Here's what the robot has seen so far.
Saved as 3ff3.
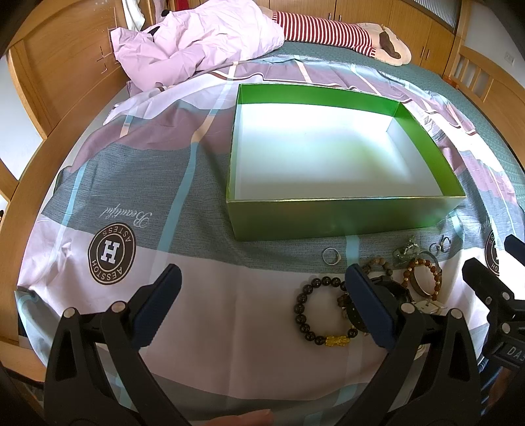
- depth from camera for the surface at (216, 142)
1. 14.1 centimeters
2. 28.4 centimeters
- 2. 28.4 centimeters
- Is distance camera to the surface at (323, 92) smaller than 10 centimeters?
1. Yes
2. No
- 2. No
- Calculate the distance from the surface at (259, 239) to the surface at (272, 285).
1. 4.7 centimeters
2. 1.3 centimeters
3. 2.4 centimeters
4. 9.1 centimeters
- 1. 4.7 centimeters
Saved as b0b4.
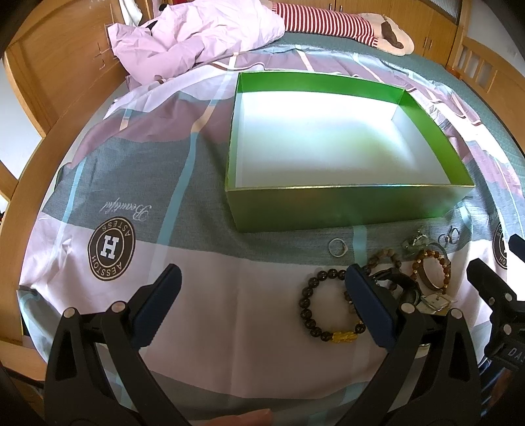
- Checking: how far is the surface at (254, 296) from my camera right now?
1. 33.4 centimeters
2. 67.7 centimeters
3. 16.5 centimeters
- 3. 16.5 centimeters
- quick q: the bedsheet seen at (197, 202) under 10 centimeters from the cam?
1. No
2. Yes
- 1. No
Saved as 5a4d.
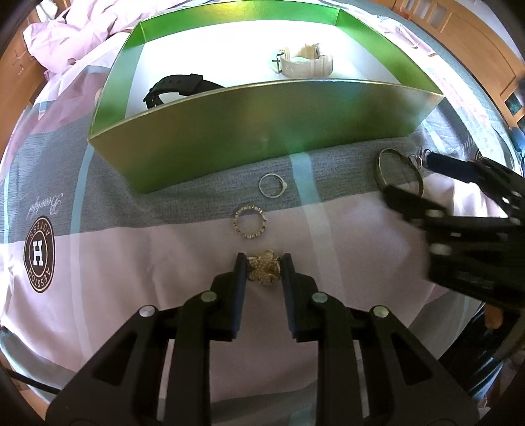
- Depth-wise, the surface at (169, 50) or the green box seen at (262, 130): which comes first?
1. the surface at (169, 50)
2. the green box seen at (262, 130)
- 2. the green box seen at (262, 130)
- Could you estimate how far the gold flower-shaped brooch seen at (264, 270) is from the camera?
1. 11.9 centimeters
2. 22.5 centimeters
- 1. 11.9 centimeters
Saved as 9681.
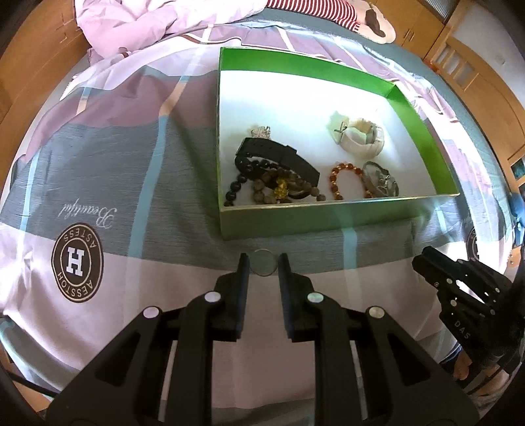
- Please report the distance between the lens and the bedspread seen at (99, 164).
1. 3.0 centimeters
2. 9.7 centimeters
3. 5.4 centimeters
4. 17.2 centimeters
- 4. 17.2 centimeters
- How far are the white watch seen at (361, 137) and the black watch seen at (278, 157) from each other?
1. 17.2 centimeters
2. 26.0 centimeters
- 1. 17.2 centimeters
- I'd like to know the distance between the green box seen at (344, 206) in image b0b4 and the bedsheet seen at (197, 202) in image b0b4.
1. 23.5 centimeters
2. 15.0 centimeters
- 2. 15.0 centimeters
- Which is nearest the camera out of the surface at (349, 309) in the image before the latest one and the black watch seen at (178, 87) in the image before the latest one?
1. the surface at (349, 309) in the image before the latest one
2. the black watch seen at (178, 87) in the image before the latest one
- 1. the surface at (349, 309) in the image before the latest one
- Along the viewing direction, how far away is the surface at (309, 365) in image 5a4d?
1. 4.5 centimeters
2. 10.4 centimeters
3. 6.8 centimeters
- 2. 10.4 centimeters
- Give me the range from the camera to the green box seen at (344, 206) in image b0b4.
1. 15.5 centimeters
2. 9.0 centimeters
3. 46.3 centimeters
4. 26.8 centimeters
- 1. 15.5 centimeters
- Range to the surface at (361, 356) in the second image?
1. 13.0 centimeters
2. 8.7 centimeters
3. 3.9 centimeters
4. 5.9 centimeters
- 1. 13.0 centimeters
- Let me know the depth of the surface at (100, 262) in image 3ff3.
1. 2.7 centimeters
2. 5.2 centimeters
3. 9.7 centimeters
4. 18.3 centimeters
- 4. 18.3 centimeters
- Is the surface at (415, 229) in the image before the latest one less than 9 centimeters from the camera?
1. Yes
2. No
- 2. No
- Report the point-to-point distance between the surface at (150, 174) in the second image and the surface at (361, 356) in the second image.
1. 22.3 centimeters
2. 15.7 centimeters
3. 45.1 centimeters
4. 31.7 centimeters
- 4. 31.7 centimeters
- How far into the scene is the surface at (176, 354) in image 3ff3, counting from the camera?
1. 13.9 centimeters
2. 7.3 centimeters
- 1. 13.9 centimeters
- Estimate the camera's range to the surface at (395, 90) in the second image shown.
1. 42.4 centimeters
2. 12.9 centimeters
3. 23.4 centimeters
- 3. 23.4 centimeters
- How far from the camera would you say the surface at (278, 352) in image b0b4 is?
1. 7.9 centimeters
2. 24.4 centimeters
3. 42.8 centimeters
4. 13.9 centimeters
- 4. 13.9 centimeters
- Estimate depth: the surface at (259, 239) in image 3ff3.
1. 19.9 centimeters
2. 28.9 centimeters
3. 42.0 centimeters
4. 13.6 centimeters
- 1. 19.9 centimeters
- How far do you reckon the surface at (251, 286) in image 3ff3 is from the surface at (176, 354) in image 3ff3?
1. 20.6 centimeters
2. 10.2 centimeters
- 2. 10.2 centimeters
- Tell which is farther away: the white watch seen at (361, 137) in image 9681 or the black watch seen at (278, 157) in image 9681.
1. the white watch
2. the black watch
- 1. the white watch
